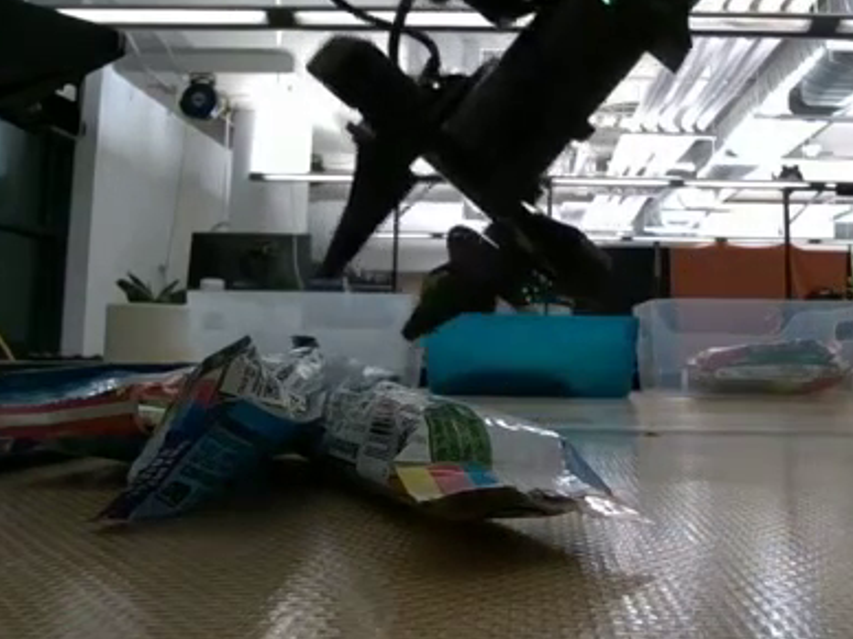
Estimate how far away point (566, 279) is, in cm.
38.4
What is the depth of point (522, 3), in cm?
37.0
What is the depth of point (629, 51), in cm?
35.8
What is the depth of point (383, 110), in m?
0.313
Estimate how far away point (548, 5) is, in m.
0.355
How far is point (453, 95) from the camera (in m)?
0.377
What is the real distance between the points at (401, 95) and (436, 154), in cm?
4.9
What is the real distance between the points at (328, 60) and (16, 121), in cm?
21.7
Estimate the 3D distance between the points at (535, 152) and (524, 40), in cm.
5.5
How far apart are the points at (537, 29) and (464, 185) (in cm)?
8.5
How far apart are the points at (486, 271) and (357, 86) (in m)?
0.115
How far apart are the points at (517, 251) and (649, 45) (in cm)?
12.7
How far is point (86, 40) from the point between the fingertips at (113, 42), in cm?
1.1
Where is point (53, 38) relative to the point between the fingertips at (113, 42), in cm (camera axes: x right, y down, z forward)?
-2.2, 0.1, -1.0
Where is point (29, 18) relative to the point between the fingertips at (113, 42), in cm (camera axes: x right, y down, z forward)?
-3.2, -0.7, -1.3
